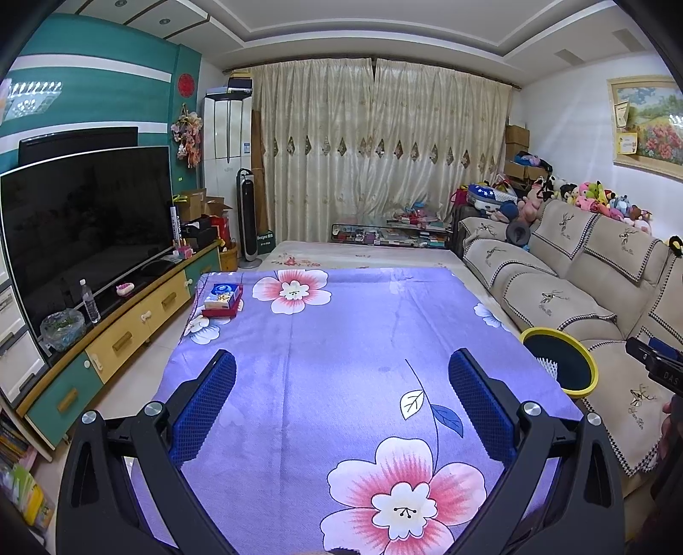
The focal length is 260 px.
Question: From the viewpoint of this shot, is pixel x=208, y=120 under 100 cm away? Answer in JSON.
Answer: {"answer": false}

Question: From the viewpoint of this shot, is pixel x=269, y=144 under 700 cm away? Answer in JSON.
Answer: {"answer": true}

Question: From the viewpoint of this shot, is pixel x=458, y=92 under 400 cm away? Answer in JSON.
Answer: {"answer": true}

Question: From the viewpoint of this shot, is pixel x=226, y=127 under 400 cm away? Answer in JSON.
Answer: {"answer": true}

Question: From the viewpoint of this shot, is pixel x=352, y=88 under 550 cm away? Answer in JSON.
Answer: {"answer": true}

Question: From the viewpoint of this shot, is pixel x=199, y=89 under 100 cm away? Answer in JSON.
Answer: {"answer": false}

